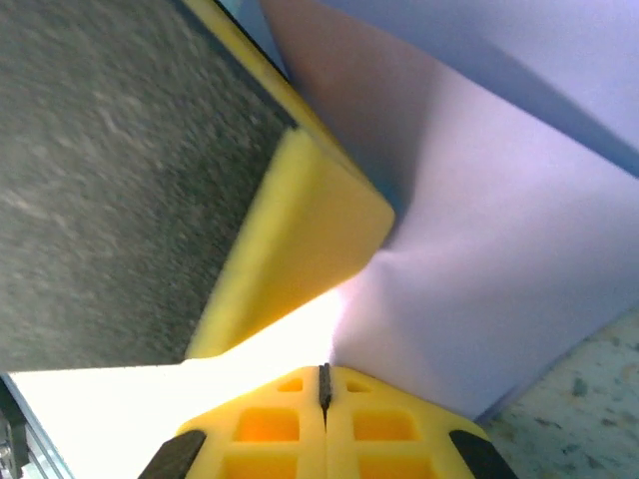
### What depth would a depth sensor at the camera report for the creased sheet near column 499, row 249?
1) 11.9 cm
2) 6.7 cm
2) 6.7 cm

### Judging from the image, how far is the surface at column 416, row 308 from the creased sheet near column 499, row 249?
1) 0.2 cm
2) 2.0 cm
3) 0.5 cm
4) 1.0 cm
2) 2.0 cm

### How far is the surface at column 393, row 345 from me, looking through this camera?
1) 2.2 cm
2) 1.2 cm
3) 4.3 cm
4) 8.3 cm
4) 8.3 cm

### Tell me the distance from the viewpoint to the surface at column 485, row 404.
1) 7.3 cm
2) 12.3 cm
3) 4.3 cm
4) 2.5 cm
1) 7.3 cm

### Using depth, how far is the surface at column 388, row 459 from the surface at column 368, row 359?
1) 3.1 cm
2) 5.7 cm
1) 3.1 cm

### The surface at column 368, row 359 vs the surface at column 151, row 161: is the first one nearer the camera?
1) No
2) Yes
1) No

### Which is nearest the camera out of the surface at column 100, row 451 and the surface at column 416, row 308?
1) the surface at column 100, row 451
2) the surface at column 416, row 308
2) the surface at column 416, row 308

